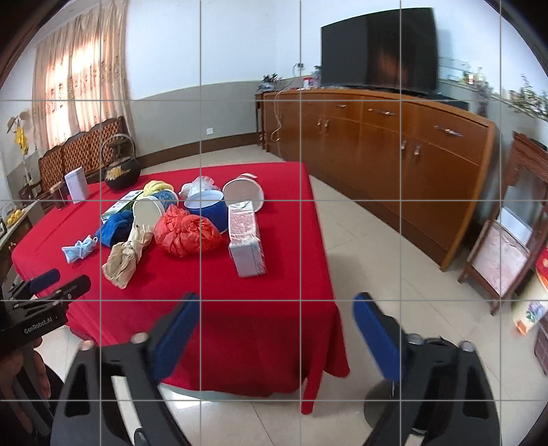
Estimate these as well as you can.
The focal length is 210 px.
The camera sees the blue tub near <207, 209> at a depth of 12.2 in.
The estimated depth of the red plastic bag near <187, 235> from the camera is 10.7 in.
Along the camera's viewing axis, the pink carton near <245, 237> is 9.5 in out.
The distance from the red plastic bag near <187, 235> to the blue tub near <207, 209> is 2.2 in.
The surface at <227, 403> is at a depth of 17.7 in.
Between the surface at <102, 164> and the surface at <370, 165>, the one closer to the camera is the surface at <370, 165>.
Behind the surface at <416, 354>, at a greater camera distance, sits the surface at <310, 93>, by 51.5 in.
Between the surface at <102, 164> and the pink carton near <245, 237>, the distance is 101.6 in.
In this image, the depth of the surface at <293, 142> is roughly 72.9 in.
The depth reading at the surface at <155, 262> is 11.1 in.
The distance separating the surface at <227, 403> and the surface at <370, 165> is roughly 52.4 in.
